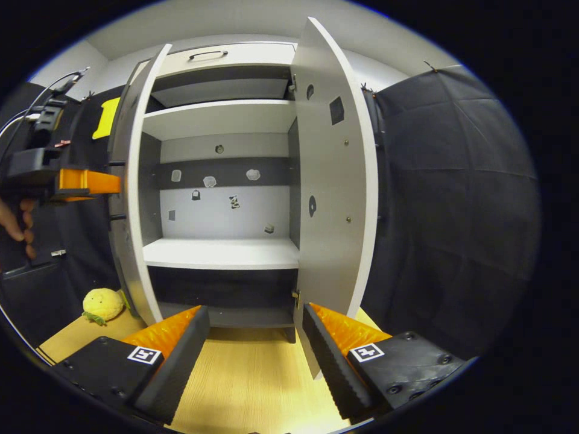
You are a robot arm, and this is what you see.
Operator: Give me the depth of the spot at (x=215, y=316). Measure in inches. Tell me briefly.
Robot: The spot at (x=215, y=316) appears at a camera distance of 17.9 in.
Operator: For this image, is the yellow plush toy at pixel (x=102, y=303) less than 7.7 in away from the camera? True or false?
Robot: false
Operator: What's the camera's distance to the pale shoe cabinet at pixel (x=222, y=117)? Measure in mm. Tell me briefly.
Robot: The camera sees the pale shoe cabinet at pixel (x=222, y=117) at a depth of 473 mm.
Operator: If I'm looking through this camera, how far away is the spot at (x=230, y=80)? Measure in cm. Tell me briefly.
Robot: Seen from the camera, the spot at (x=230, y=80) lies at a depth of 45.4 cm.
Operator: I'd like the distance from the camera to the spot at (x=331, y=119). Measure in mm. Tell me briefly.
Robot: In camera coordinates, the spot at (x=331, y=119) has a depth of 228 mm.
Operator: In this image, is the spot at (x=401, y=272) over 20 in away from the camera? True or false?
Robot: true
